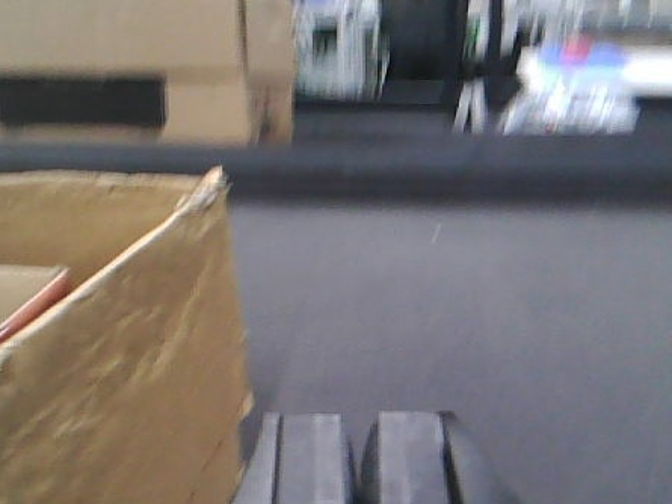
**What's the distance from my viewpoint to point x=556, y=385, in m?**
0.560

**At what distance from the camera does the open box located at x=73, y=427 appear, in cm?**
25.9

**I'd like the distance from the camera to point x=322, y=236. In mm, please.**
908

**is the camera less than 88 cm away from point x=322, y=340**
Yes

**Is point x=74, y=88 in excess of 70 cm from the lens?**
Yes

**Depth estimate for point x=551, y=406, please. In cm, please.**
53.5

